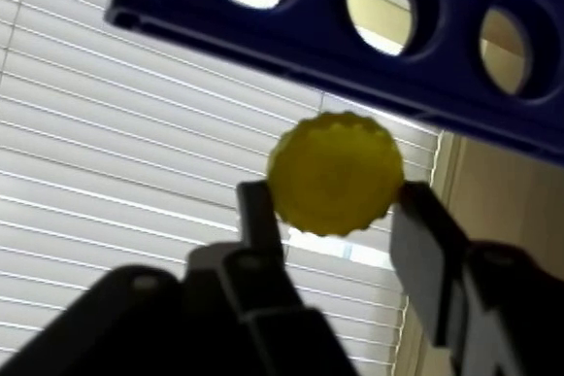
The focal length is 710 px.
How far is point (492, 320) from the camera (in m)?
0.102
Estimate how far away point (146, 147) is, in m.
0.688
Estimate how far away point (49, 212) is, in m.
0.646
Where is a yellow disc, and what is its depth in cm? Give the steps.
Position in the image: (336, 163)
Edge pixels: (267, 174), (402, 174)
Span in pixels = 402 - 267 = 135 px
Real span ~ 3.0 cm
Depth = focal length * real span / span in pixels = 710 * 3.0 / 135 = 15.8 cm
